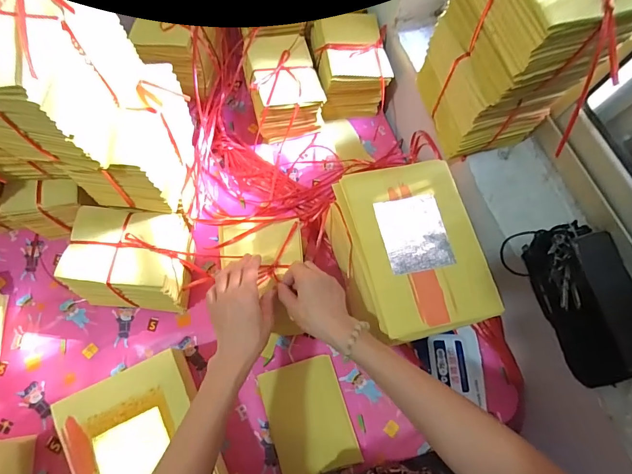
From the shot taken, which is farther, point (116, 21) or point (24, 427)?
point (24, 427)

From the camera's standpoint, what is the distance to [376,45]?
72.8 cm

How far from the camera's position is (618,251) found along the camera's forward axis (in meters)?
0.539

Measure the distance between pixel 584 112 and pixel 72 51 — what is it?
63.4 cm

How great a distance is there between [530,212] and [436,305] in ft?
0.769

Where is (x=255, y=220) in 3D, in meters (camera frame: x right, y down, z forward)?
(-0.095, -0.025, 0.559)

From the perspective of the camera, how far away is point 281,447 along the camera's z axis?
1.836ft

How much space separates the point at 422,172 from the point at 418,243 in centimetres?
11.3

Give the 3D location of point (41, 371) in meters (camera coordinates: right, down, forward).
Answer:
(-0.447, 0.218, 0.560)

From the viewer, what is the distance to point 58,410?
1.443 ft

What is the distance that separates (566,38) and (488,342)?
44.3 cm

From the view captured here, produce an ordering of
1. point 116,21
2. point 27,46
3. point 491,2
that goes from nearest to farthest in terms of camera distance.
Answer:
1. point 27,46
2. point 116,21
3. point 491,2

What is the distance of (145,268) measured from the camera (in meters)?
0.505

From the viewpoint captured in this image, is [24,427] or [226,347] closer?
[226,347]

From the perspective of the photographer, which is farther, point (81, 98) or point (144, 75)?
point (144, 75)

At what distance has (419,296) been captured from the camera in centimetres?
50.3

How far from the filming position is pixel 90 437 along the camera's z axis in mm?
445

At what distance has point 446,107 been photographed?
587mm

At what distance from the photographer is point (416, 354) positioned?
24.38 inches

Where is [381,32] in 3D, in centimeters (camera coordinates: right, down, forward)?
(12.8, -41.1, 75.7)

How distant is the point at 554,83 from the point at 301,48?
44.1 cm

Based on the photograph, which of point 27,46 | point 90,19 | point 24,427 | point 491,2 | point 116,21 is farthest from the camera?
point 24,427

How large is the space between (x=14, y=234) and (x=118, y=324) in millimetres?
270
